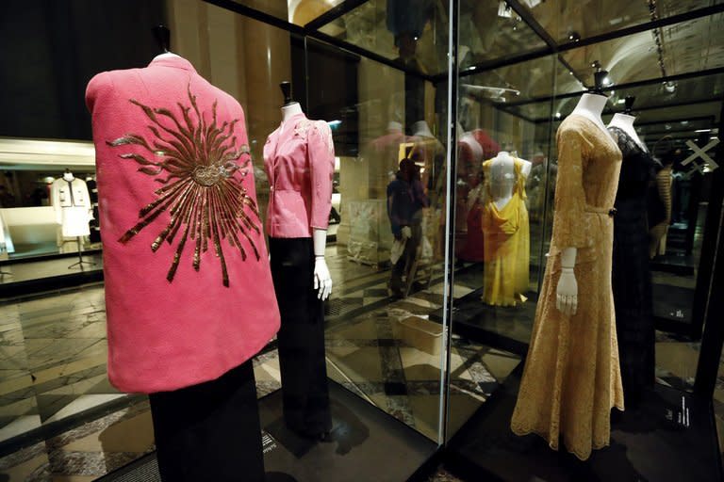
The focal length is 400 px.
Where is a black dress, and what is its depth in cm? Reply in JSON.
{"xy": [633, 270], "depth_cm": 198.8}
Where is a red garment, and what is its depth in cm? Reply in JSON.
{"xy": [176, 229], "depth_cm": 106.8}
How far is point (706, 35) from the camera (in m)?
2.233
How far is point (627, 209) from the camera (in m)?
1.930
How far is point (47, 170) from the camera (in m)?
1.898
